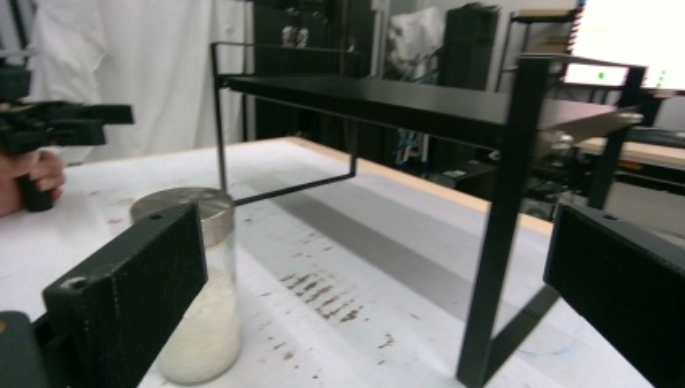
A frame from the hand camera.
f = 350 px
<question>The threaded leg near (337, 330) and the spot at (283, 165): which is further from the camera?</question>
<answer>Threaded leg not found.</answer>
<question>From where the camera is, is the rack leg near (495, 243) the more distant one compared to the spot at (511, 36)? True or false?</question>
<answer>False.</answer>
